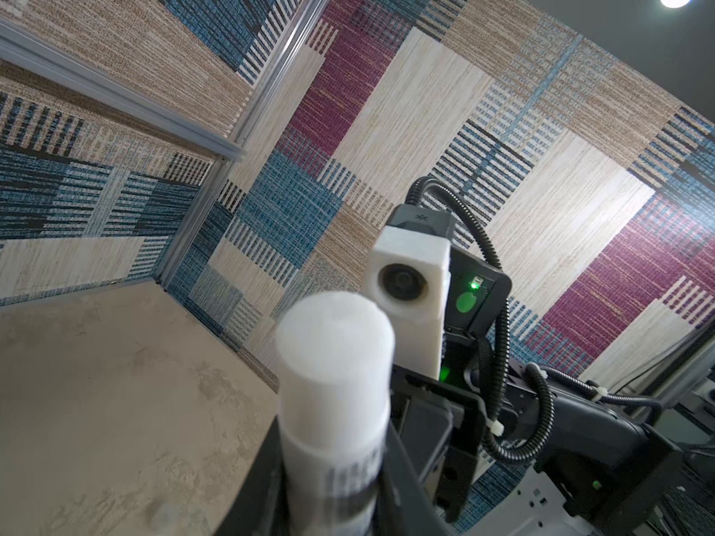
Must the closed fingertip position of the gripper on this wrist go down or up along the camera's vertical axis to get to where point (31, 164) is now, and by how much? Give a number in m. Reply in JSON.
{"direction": "up", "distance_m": 0.185}

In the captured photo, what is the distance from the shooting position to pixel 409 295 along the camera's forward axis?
0.462ft

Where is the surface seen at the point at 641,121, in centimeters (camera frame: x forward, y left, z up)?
(59.9, -52.3, 25.6)

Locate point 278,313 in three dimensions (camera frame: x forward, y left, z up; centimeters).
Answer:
(75.8, 20.7, -10.7)

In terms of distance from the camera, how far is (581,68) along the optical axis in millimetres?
597

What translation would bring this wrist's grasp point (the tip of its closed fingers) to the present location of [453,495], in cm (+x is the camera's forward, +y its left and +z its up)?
(7.4, -5.9, -6.5)

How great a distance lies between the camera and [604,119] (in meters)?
0.60

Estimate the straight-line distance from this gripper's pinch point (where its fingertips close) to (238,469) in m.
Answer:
0.53

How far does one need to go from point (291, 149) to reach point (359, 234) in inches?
9.78

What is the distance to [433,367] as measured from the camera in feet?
0.55

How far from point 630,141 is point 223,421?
0.91 meters

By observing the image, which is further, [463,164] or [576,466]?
[463,164]

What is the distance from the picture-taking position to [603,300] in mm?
655

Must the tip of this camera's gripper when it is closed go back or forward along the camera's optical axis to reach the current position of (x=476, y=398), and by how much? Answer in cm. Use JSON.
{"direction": "forward", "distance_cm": 8.0}

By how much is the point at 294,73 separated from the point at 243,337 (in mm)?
624

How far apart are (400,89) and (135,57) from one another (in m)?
0.49

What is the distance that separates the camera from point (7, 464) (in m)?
0.32

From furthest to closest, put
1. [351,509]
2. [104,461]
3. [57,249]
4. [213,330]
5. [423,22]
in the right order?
[213,330], [423,22], [57,249], [104,461], [351,509]

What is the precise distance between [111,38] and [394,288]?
511 mm

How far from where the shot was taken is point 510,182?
2.107ft

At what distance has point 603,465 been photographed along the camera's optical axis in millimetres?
341

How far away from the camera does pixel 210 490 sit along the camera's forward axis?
1.466 feet

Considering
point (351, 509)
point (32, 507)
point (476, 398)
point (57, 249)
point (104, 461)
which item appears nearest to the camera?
point (351, 509)

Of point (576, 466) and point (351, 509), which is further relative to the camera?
point (576, 466)

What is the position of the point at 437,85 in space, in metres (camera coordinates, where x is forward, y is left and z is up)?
(0.636, -0.164, 0.359)

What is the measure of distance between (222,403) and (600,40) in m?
0.96

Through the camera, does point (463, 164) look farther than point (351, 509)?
Yes
